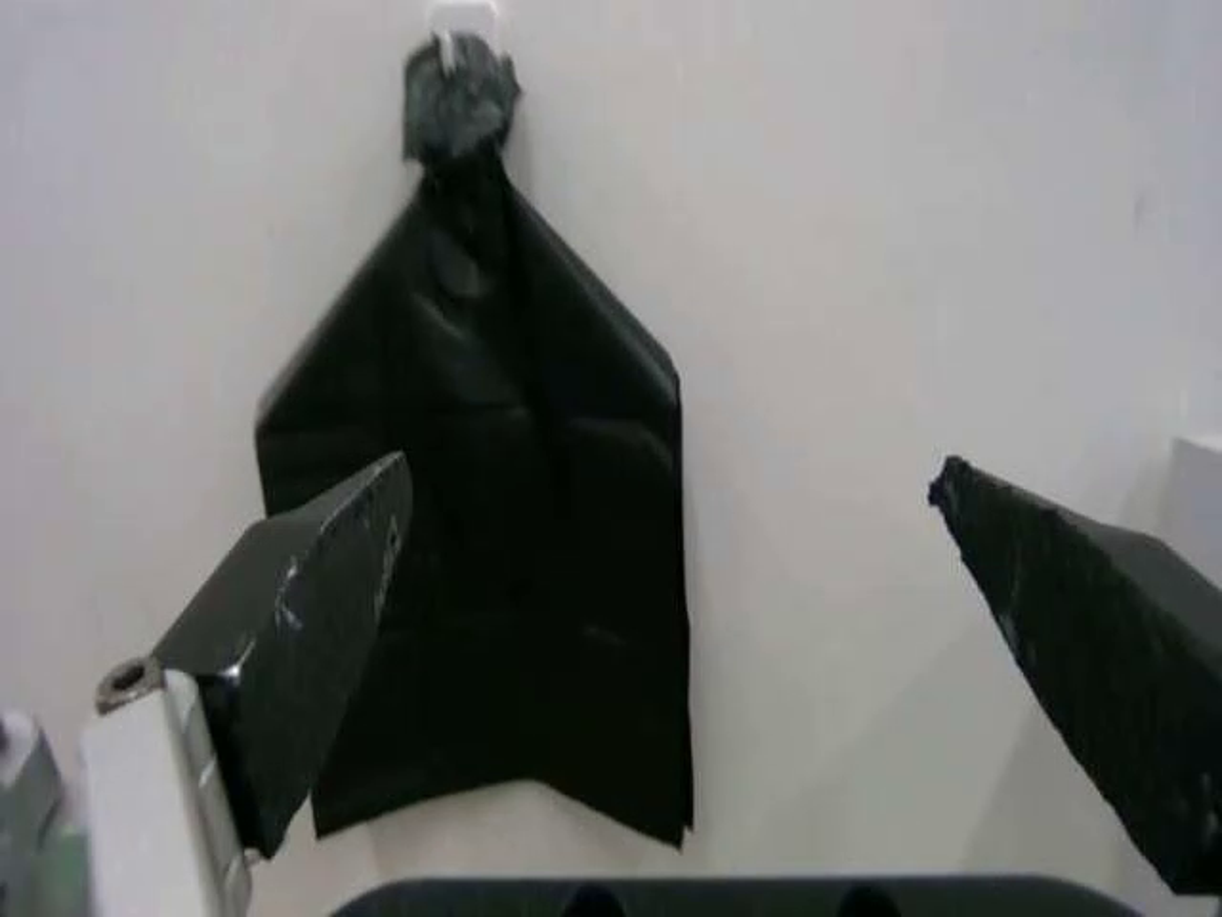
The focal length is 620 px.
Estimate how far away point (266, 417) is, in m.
0.421
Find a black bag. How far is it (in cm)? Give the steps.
Location: (478, 352)
Endpoints: (259, 451), (680, 436)
Apparent size = √((680 − 259)² + (451 − 436)²) = 421 px
Real size ≈ 28.5 cm
Distance from the camera = focal length × real size ÷ apparent size = 620 × 28.5 ÷ 421 = 42.0 cm
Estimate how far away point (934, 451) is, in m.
0.437
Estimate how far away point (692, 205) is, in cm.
42.1
